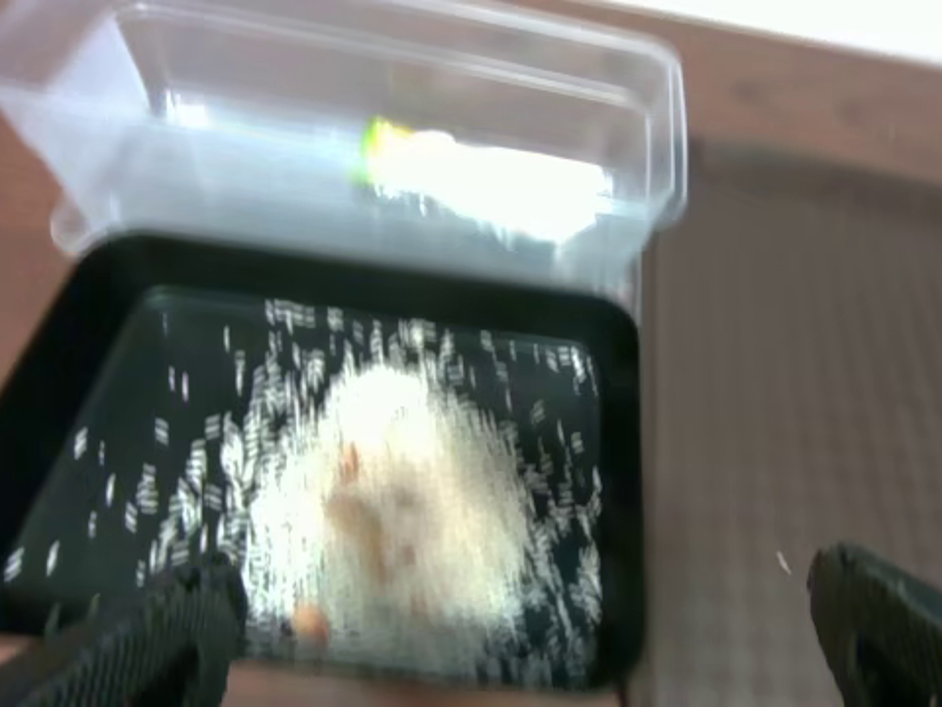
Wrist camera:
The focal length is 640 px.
Need to know: does aligning with the black tray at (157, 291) require a leftward move of the jaws? Return a boolean.
Answer:
True
By how much should the gripper move forward to bring its tips level with the black tray?
Answer:
Looks like 9.5 inches.
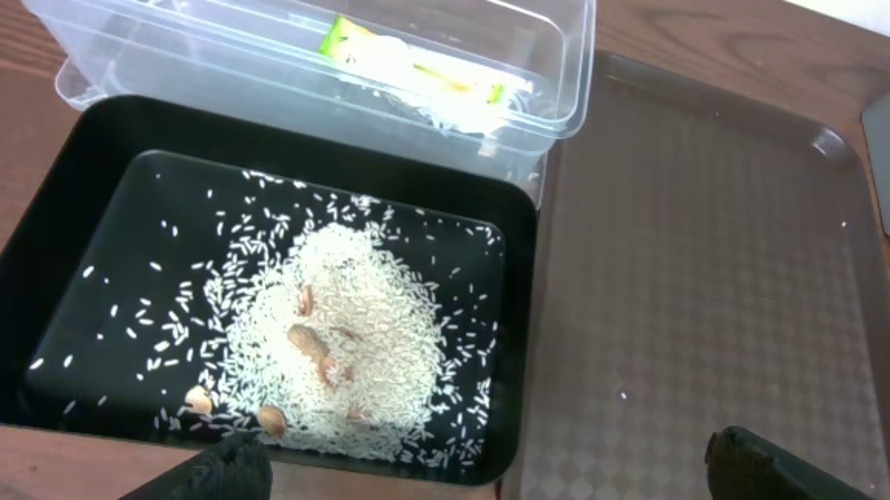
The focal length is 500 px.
Need to know: does aligning with the black tray at (144, 139) require a leftward move of the jaws? Return a boolean.
Answer:
True
By how much should the gripper move forward to bring its tips level with the black tray at (144, 139)?
Answer:
Looks like 9.7 inches.
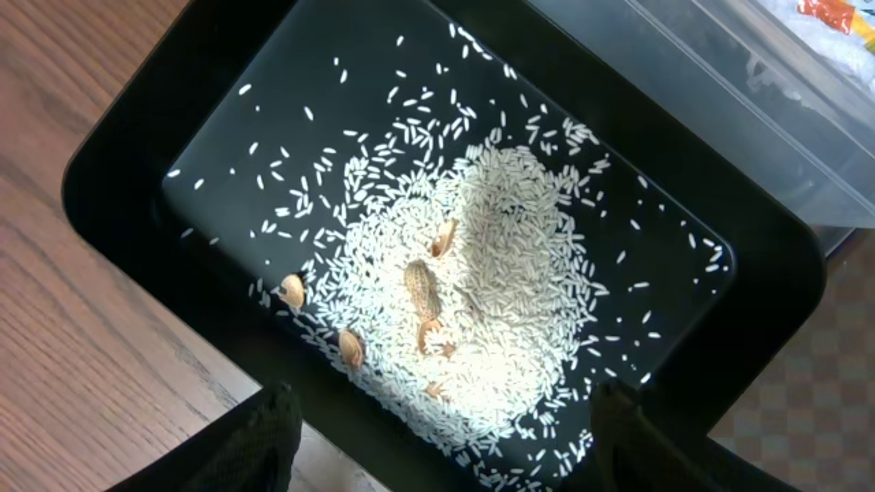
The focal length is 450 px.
Need to know: does aligning with the black tray at (730, 340) require a leftward move of the jaws? Return a boolean.
Answer:
False
By how much should the gripper move forward to bring its tips level with the black tray at (730, 340)?
Answer:
Looks like 3.3 inches.
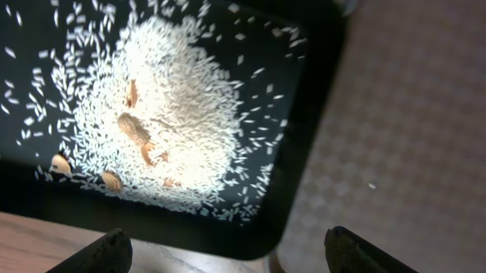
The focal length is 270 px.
Need to know: does aligning with the black tray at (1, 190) require a leftward move of the jaws? Return a boolean.
Answer:
True
By how much should the gripper move forward to bring its tips level with the black tray?
Answer:
Looks like 3.3 inches.
